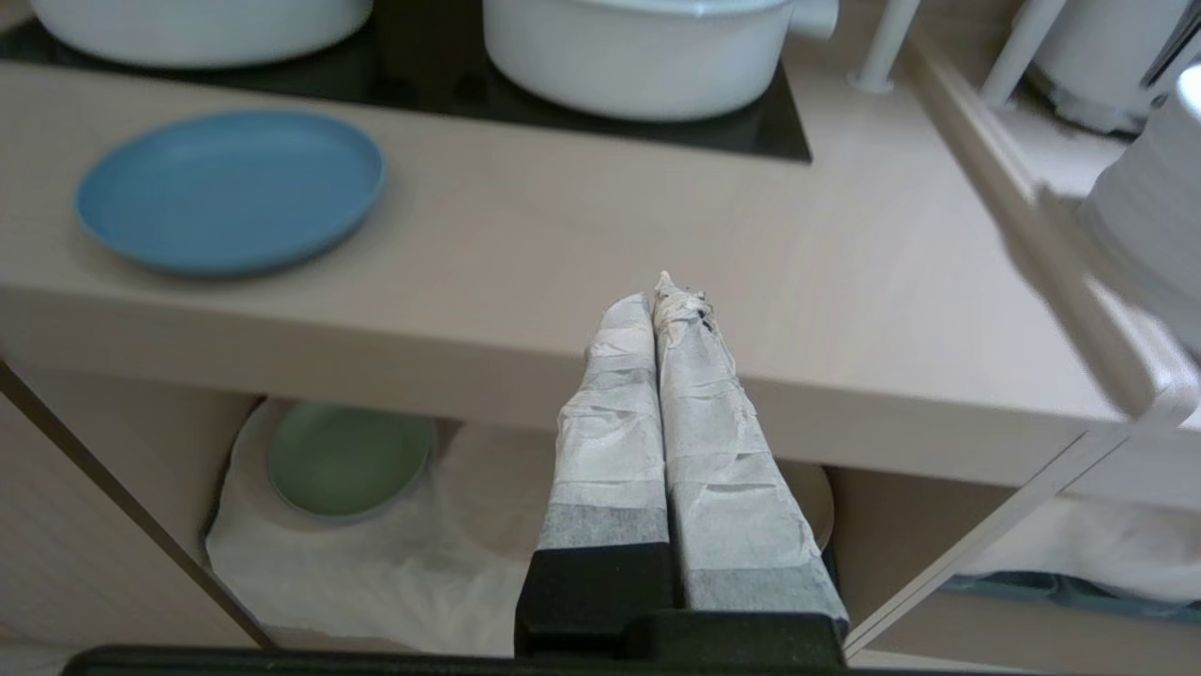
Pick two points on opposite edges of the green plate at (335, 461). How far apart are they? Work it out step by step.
Real size: about 18.8 cm
Endpoints: (269, 451), (417, 474)
Apparent size = sqrt((417 - 269)^2 + (474 - 451)^2) = 150 px
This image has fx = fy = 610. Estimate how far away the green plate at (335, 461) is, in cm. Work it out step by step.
Depth = focal length * real size / apparent size = 610 * 18.8 / 150 = 76.5 cm
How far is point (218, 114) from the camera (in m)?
0.473
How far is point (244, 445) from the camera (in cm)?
76.5
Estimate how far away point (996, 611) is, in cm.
78.6
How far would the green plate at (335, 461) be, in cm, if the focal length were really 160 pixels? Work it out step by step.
Depth = focal length * real size / apparent size = 160 * 18.8 / 150 = 20.1 cm
